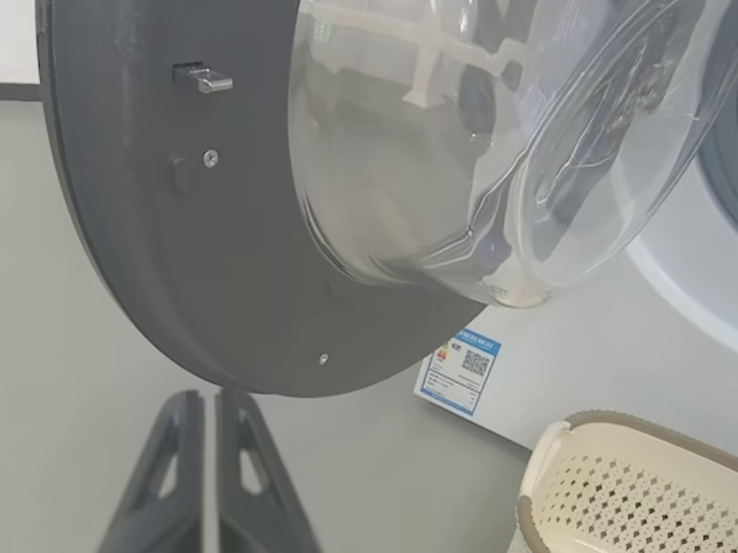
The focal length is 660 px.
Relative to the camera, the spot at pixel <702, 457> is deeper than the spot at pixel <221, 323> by 0.326 m.
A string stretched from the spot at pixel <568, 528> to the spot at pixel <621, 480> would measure 0.069 m.
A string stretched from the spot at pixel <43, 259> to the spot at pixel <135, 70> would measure 0.776 m.
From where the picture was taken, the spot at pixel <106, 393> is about 0.696 m away.
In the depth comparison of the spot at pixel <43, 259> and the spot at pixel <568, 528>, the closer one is the spot at pixel <568, 528>.
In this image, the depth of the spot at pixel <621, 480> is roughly 0.649 m.
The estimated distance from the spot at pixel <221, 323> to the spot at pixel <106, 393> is 0.472 m.
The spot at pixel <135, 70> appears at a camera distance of 0.206 m.
